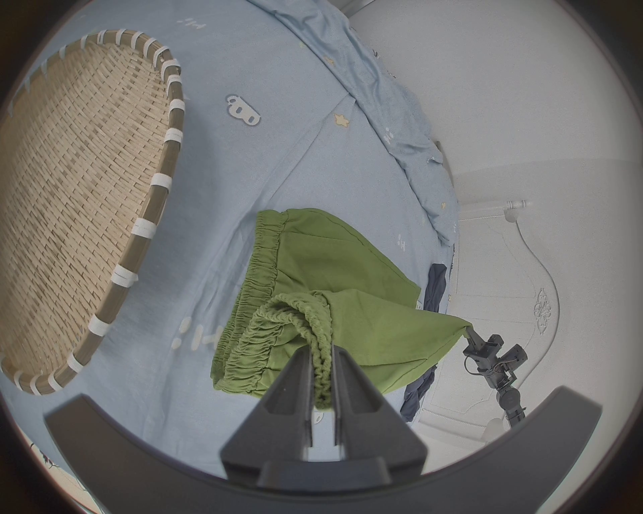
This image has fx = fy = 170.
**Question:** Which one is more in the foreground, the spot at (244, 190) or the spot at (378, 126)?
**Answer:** spot at (244, 190)

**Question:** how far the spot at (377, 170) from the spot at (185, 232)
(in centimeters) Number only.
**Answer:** 37.2

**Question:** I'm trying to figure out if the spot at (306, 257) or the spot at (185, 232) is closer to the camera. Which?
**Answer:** spot at (185, 232)

